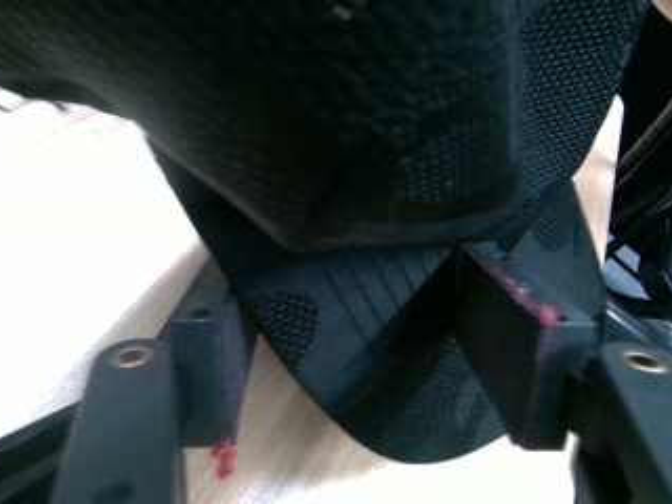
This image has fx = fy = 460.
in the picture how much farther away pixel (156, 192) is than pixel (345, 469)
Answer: Compared with pixel (345, 469), pixel (156, 192) is farther from the lens by 0.025 m.
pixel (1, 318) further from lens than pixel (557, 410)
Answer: yep
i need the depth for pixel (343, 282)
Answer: Pixel (343, 282) appears at a camera distance of 0.111 m.
